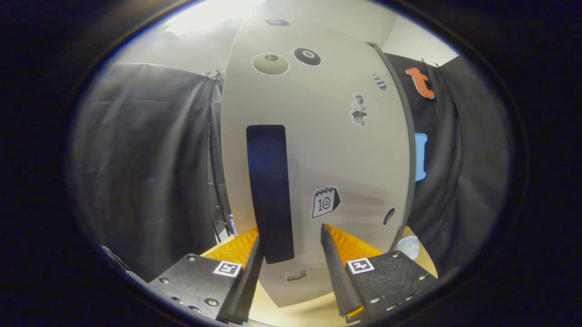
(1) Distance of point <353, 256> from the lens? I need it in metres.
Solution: 0.082 m
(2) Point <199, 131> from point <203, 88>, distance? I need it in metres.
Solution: 0.338 m
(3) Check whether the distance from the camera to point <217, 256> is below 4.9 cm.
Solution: No
